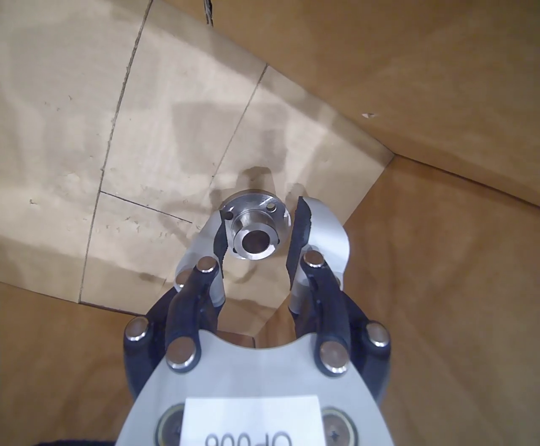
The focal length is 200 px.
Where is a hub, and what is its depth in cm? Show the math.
Position in the image: (252, 243)
Opposite edges: (250, 189), (265, 257)
Size in pixels = sqrt((265 - 250)**2 + (257 - 189)**2) = 70 px
Physical size ~ 4.6 cm
Depth = focal length * physical size / size in pixels = 200 * 4.6 / 70 = 13.1 cm
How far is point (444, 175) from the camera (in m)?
0.108
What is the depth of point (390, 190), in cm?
13.7
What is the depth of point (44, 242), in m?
0.133
